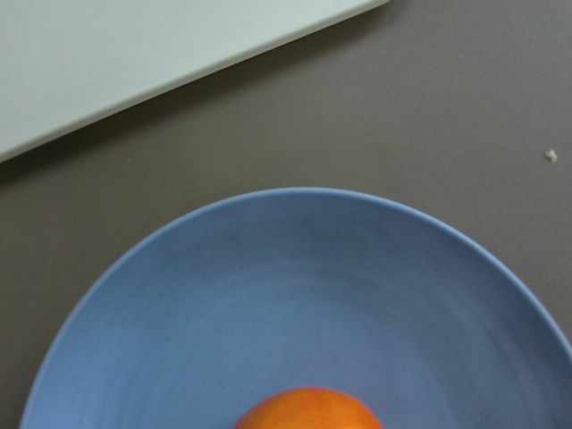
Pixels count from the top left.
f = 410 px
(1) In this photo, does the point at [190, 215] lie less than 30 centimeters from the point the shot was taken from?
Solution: yes
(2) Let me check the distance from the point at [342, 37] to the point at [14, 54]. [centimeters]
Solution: 18.2 centimeters
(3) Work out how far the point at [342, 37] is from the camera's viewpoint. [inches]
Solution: 8.7 inches
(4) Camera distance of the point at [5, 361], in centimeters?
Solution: 20.0 centimeters
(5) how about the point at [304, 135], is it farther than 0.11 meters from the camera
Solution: yes
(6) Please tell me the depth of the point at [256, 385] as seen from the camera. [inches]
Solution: 7.4 inches
